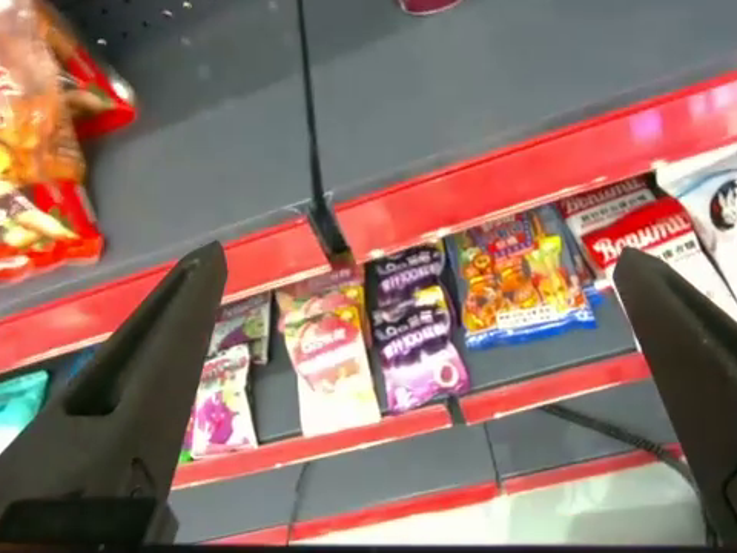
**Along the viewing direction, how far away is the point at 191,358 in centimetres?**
The camera sees the point at 191,358 at a depth of 10.4 cm.

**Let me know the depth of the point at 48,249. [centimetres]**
From the viewpoint of this photo, the point at 48,249 is 37.0 cm away.

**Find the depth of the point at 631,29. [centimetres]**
The distance between the lens and the point at 631,29 is 29.2 cm.

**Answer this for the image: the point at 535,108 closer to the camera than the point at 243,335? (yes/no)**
yes

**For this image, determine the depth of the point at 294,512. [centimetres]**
The distance from the camera to the point at 294,512 is 101.9 cm.

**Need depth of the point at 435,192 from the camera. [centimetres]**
The depth at the point at 435,192 is 29.6 cm.

